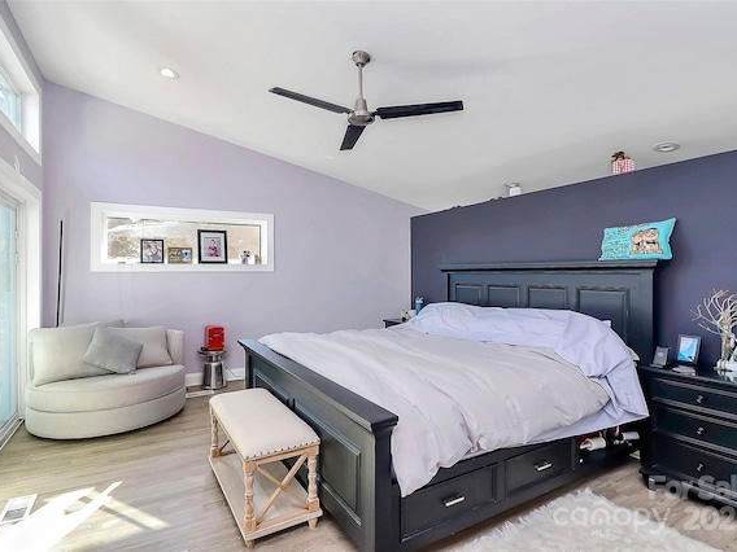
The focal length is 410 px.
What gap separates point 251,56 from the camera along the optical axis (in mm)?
3159

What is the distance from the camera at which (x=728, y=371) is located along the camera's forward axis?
94.9 inches

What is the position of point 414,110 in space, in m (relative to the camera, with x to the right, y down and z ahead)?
(0.31, -1.11, 2.73)

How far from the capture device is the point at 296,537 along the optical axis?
6.80 ft

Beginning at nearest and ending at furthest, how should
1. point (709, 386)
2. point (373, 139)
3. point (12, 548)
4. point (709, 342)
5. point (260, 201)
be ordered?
point (12, 548) < point (709, 386) < point (709, 342) < point (373, 139) < point (260, 201)

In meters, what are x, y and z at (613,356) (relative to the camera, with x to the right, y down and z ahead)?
(1.53, 0.51, 2.56)

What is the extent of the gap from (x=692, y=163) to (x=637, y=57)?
35.6 inches

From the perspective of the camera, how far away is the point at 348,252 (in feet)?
19.4

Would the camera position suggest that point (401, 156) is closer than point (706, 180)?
No

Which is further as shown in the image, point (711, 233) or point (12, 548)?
point (711, 233)

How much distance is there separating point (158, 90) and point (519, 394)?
4276 mm

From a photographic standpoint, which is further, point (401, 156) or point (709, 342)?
point (401, 156)

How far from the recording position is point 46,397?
10.7 feet

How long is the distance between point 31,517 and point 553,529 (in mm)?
2838

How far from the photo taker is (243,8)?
2.65m

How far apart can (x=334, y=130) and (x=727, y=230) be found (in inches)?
132

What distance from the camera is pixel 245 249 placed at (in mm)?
5349

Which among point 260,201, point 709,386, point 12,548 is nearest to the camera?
point 12,548

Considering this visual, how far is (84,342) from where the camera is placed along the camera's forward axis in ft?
12.1

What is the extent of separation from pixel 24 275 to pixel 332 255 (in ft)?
11.1

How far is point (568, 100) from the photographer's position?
300 centimetres

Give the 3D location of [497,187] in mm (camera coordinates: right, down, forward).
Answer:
(1532, -1057, 4842)

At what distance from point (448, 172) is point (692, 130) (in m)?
2.25
